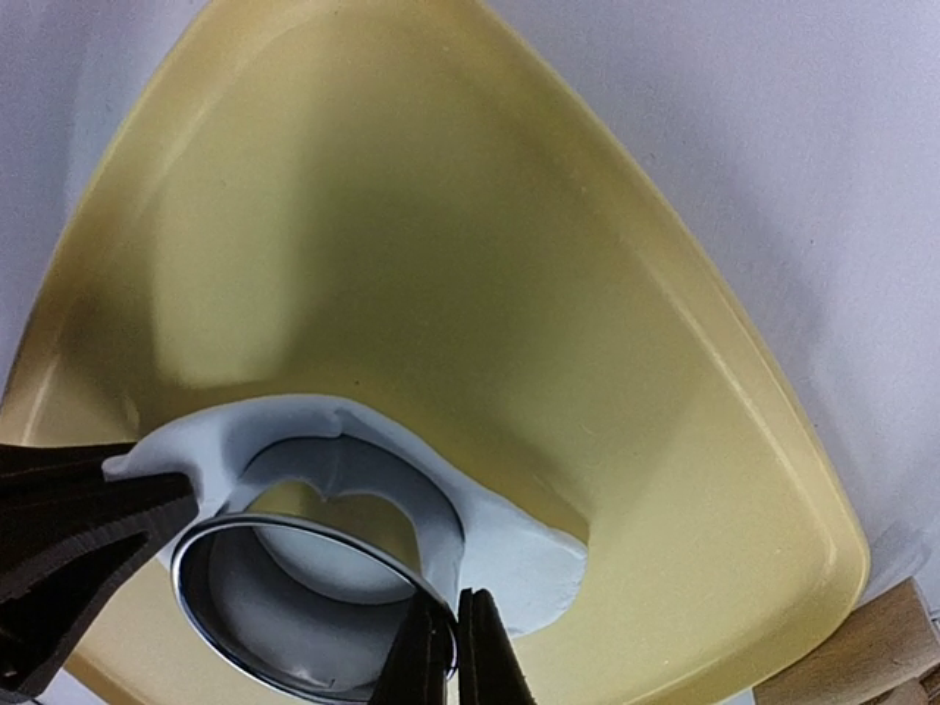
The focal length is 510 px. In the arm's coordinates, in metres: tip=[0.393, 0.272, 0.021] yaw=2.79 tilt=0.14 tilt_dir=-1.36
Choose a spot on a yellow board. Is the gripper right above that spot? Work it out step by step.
Yellow board: pixel (357, 201)
Where the gripper would land: (474, 550)
Offset right in the picture ≈ -0.023 m
Offset up in the picture ≈ 0.076 m
Picture right, in the arm's axes = (cos(yaw), sin(yaw)) = (cos(2.79), sin(2.79)) = (-0.939, 0.344)
Picture up, in the arm's axes = (-sin(yaw), cos(yaw)) = (-0.344, -0.939)
Move = offset right × picture right + offset up × picture up = -0.023 × (-0.939, 0.344) + 0.076 × (-0.344, -0.939) = (-0.005, -0.079) m
Goal = tip + move = (0.393, 0.272) + (-0.005, -0.079) = (0.388, 0.193) m
Length of the move = √((-0.005)² + (-0.079)²) = 0.079 m
Lined up (within 0.02 m)? 0.079 ≥ 0.02, so no
